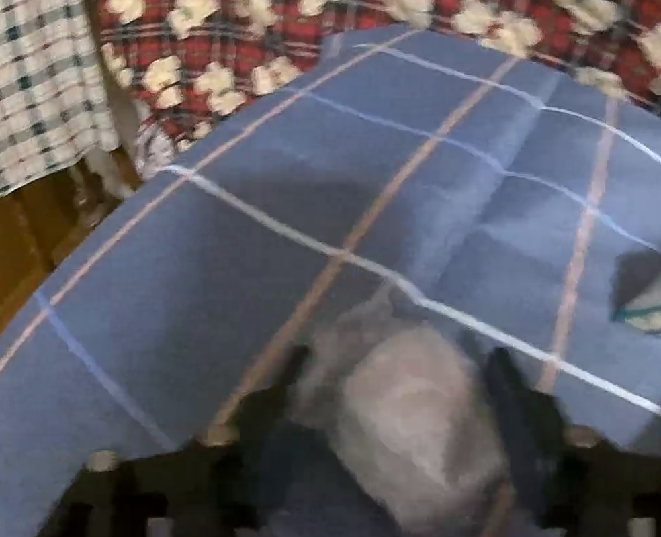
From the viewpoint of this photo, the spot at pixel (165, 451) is 0.110 m away.
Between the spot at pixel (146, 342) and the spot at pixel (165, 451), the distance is 0.040 m.
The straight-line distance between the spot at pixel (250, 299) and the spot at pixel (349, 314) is 0.035 m.
